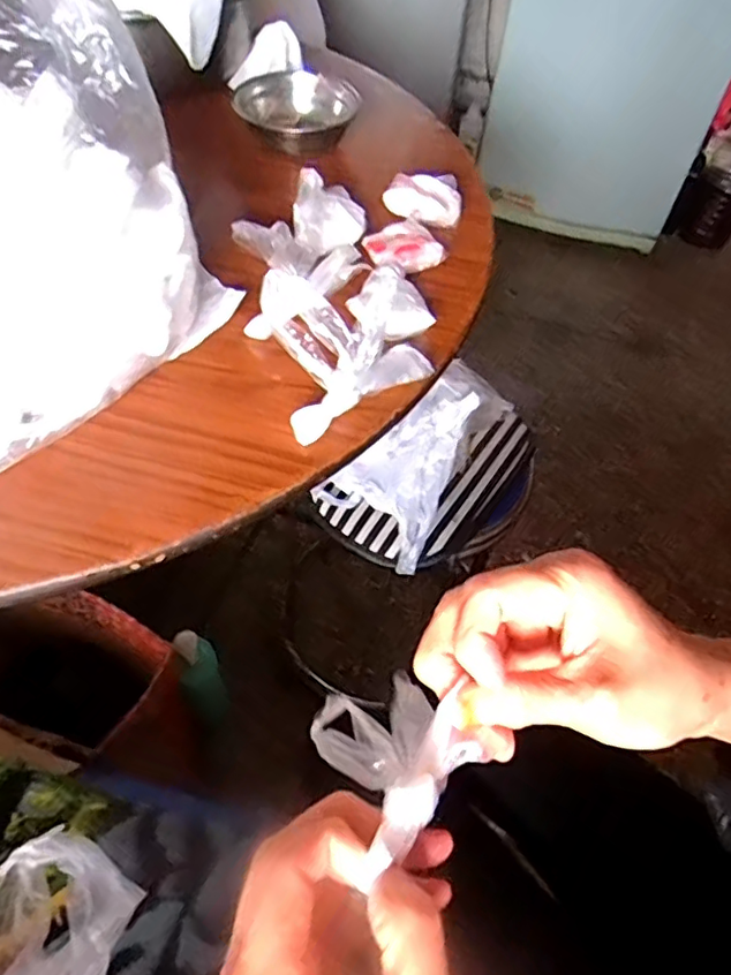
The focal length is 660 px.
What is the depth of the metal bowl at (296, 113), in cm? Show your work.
Endpoints: (231, 104), (360, 104)
Real size: about 13.5 cm
Size in pixels = 360 - 231 = 129 px
Distance from the camera = focal length * real size / size in pixels = 660 * 13.5 / 129 = 69.1 cm
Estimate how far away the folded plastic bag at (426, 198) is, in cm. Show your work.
Endpoints: (382, 201), (462, 201)
Real size: about 7.5 cm
Size in pixels = 462 - 382 = 80 px
Distance from the camera = focal length * real size / size in pixels = 660 * 7.5 / 80 = 61.9 cm
